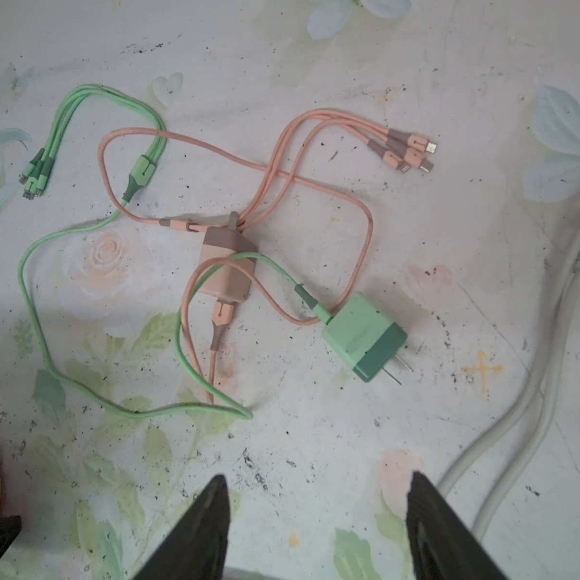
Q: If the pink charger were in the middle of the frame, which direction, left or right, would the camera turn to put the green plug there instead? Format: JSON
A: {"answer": "right"}
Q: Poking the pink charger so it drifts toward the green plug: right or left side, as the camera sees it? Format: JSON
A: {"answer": "left"}
